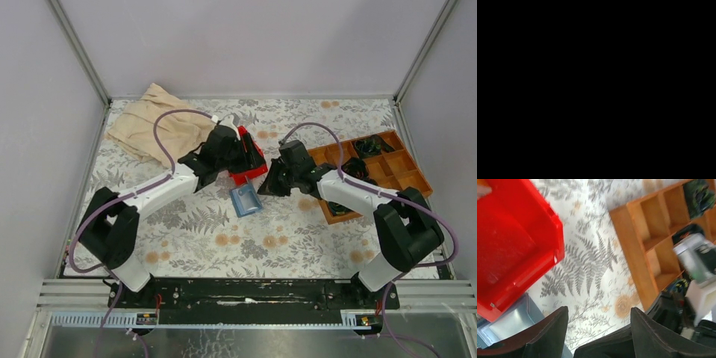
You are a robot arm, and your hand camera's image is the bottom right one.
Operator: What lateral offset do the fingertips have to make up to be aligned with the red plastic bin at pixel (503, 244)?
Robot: Left by 12.2 cm.
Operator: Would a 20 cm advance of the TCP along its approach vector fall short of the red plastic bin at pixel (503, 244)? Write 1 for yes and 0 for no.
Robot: 0
